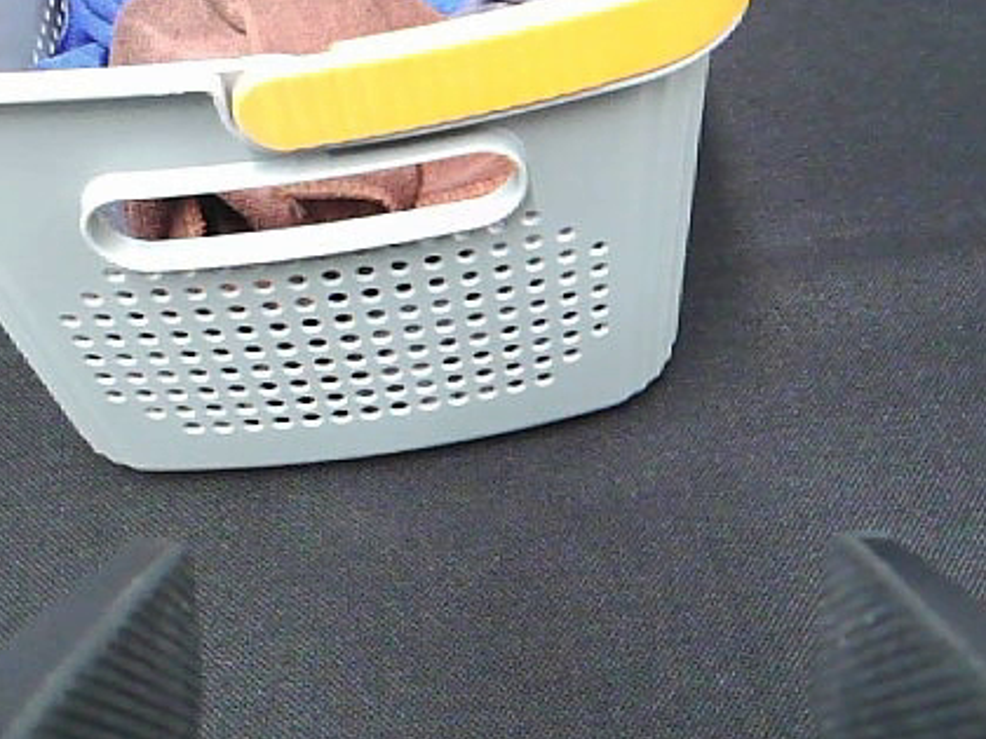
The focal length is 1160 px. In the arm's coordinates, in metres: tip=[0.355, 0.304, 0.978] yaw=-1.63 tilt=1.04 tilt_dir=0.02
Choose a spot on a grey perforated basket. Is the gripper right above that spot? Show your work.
Grey perforated basket: pixel (369, 334)
Spot straight below the gripper: below the image
Gap right in the image ≈ -0.059 m
Gap up in the image ≈ 0.171 m
Image right, in the arm's axes = (cos(yaw), sin(yaw)) = (cos(-1.63), sin(-1.63)) = (-0.059, -0.998)
Image up, in the arm's axes = (-sin(yaw), cos(yaw)) = (0.998, -0.059)
Move = gap right × image right + gap up × image up = -0.059 × (-0.059, -0.998) + 0.171 × (0.998, -0.059) = (0.174, 0.049) m
Target = tip + move = (0.355, 0.304) + (0.174, 0.049) = (0.529, 0.353) m
Length of the move = √(0.174² + 0.049²) = 0.181 m
Lined up (within 0.02 m)? 0.181 ≥ 0.02, so no
